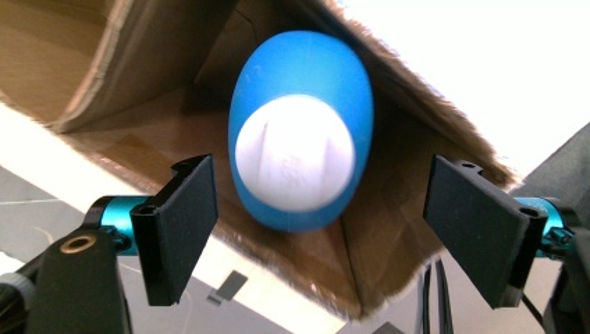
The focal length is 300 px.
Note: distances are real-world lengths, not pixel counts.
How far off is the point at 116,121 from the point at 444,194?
138 mm

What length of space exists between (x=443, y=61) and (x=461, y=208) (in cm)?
21.1

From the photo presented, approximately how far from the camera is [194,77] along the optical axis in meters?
0.252

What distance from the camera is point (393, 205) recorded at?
0.174 m

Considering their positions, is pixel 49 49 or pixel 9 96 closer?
pixel 9 96

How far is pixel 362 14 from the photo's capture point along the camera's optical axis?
0.242m

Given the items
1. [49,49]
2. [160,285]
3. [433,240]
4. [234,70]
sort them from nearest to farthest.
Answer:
1. [160,285]
2. [433,240]
3. [49,49]
4. [234,70]

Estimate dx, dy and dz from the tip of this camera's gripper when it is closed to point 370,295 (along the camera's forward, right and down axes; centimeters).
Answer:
(3.2, 2.7, 5.5)

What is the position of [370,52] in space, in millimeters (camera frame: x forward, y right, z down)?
(106, 26, -40)

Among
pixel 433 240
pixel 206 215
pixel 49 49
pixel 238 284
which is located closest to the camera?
pixel 206 215

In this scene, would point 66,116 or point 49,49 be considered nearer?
point 66,116

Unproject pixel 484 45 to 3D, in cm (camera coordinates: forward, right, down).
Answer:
(24.8, 15.7, -10.1)

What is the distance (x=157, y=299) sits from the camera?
0.230 feet

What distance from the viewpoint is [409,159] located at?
0.613 feet

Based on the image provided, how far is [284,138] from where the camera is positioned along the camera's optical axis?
93mm

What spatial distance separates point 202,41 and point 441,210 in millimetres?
188

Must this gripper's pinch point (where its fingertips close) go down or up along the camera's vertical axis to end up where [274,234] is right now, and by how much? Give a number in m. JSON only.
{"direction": "down", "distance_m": 0.026}

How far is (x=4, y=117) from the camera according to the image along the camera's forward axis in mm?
293

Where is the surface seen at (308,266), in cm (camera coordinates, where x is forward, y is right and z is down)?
(14.5, 0.6, 4.8)

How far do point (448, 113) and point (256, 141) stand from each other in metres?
0.068

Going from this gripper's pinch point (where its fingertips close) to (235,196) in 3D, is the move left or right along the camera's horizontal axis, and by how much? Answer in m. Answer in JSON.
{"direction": "left", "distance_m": 0.039}

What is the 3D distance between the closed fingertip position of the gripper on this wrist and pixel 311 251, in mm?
57

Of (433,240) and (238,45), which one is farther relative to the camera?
(238,45)

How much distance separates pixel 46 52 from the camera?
149 millimetres

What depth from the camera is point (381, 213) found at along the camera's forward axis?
0.589ft

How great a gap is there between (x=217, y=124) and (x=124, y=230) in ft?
0.493
